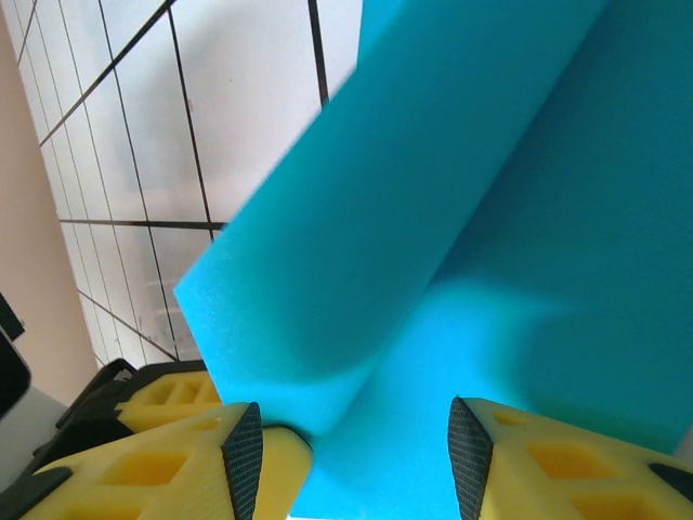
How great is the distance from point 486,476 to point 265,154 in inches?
4.95

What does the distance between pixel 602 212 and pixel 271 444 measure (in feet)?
0.319

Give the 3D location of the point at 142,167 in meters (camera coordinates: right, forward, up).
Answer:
(-0.127, 0.265, 0.061)

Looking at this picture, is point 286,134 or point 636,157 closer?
point 636,157

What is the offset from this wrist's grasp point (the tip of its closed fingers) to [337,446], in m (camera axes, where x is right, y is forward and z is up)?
(-0.005, 0.060, -0.031)

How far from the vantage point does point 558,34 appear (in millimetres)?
69

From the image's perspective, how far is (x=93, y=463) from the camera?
0.217 ft

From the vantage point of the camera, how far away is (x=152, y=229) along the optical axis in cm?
28.0

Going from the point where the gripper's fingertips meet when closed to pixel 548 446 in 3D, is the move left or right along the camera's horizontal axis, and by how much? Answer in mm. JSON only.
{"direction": "right", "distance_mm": 31}

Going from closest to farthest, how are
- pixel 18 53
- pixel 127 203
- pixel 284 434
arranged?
pixel 284 434 → pixel 127 203 → pixel 18 53

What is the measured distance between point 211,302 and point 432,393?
67mm

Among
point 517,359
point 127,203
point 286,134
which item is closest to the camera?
point 517,359

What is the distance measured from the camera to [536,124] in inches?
3.25

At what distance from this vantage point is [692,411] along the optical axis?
7.4 cm

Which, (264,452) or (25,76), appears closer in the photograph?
(264,452)

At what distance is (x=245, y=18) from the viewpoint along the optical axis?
147mm

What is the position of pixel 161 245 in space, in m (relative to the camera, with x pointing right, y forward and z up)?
(-0.118, 0.272, 0.012)

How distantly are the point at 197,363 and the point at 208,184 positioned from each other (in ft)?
0.284

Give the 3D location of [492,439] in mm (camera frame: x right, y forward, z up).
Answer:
(24, 71, -29)

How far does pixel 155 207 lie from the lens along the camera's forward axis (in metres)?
0.266

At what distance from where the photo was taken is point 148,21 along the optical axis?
0.683 ft

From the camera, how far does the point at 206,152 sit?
194 millimetres

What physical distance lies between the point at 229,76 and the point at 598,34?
131mm

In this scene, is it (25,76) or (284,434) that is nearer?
(284,434)

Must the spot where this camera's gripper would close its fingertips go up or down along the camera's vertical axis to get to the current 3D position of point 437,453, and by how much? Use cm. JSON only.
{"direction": "down", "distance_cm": 2.0}

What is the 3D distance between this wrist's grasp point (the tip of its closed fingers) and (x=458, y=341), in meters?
0.034
